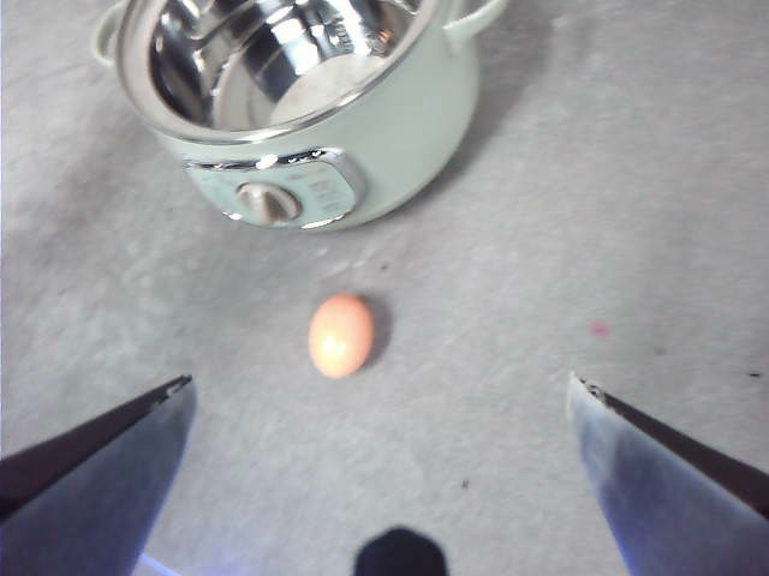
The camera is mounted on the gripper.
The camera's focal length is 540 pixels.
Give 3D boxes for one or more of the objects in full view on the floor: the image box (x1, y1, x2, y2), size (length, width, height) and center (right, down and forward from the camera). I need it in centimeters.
brown egg: [309, 294, 374, 378], [5.6, 4.0, 3.6], [-2.7, 3.6, 38.0] cm

